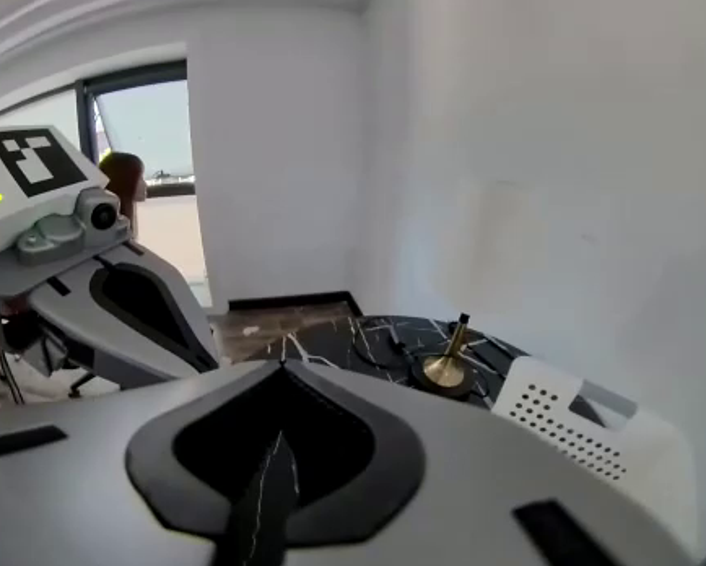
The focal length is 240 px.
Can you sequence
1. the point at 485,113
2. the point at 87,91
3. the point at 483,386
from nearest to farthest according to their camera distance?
1. the point at 483,386
2. the point at 485,113
3. the point at 87,91

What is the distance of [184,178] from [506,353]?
81.27 inches

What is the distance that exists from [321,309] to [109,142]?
2.192 meters

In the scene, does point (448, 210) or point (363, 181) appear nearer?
point (448, 210)

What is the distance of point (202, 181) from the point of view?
121.6 centimetres

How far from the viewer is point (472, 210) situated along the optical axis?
32.1cm

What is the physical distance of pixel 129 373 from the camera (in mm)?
86

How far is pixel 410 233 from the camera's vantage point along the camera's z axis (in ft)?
3.678

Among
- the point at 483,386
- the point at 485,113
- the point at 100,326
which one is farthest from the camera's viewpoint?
the point at 485,113

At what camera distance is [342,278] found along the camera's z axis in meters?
1.929

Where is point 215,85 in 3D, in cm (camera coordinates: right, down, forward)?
(-71.3, -109.9, 94.9)

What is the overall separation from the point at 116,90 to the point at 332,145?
1.609m

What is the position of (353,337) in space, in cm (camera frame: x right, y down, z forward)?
(0.4, 13.2, 60.9)

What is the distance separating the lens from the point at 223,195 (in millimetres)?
1310

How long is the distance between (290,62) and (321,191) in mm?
810

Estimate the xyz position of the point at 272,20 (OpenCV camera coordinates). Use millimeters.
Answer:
(-353, -1447, 854)

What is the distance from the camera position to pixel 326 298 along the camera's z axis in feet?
6.476

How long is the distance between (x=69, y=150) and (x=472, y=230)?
0.428 m

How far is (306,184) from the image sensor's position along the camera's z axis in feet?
4.754

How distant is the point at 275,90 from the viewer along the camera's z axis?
108.4cm

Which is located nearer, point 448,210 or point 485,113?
point 485,113

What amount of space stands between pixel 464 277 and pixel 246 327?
63.32 inches

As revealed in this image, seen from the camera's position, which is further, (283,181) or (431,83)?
(283,181)
